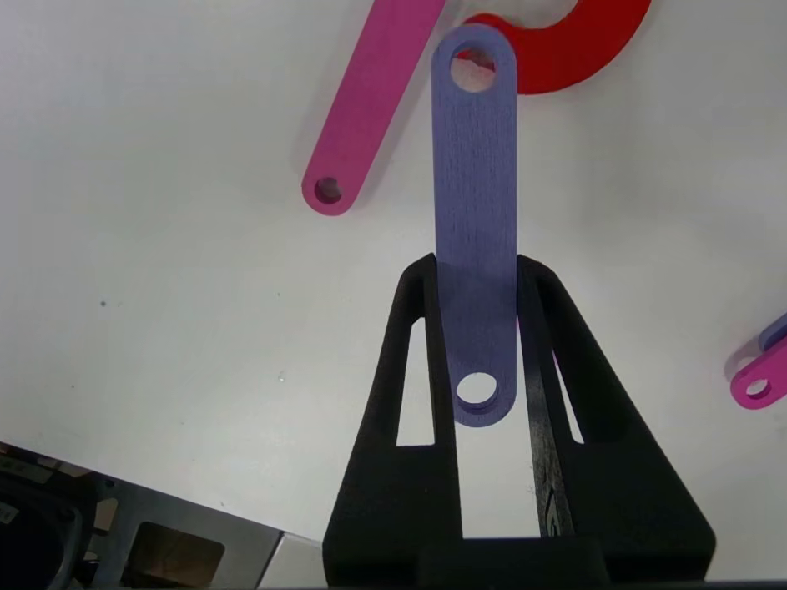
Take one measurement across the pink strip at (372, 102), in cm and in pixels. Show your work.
True span ~ 1.8 cm
Edge pixels: (339, 87), (395, 112)
Apparent span = sqrt((395 - 339)**2 + (112 - 87)**2) = 61 px
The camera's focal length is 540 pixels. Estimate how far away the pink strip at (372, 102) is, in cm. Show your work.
Distance = focal length * true span / apparent span = 540 * 1.8 / 61 = 15.9 cm
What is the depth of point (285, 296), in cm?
19.7
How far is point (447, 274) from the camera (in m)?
0.121
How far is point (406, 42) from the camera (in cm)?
15.6
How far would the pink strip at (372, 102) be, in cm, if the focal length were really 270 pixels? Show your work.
Distance = focal length * true span / apparent span = 270 * 1.8 / 61 = 8.0 cm
